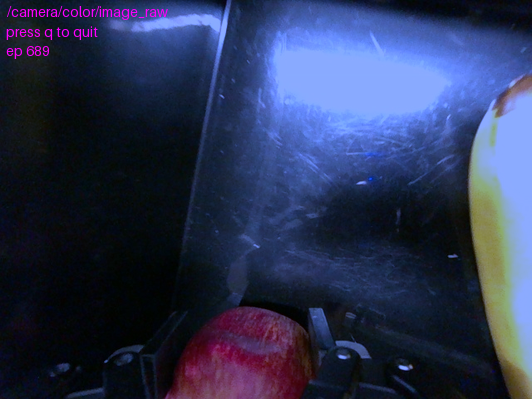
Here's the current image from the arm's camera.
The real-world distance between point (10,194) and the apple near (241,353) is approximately 9.8 centimeters.
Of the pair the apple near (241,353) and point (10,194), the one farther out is the apple near (241,353).
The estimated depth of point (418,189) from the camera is 14.4 centimeters.
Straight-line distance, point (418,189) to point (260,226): 7.9 centimeters.
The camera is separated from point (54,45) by 9.5 centimeters.
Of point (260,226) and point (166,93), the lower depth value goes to point (166,93).
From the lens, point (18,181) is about 9.7 centimeters away.
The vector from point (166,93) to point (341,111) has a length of 7.9 centimeters.
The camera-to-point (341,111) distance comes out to 14.8 centimeters.
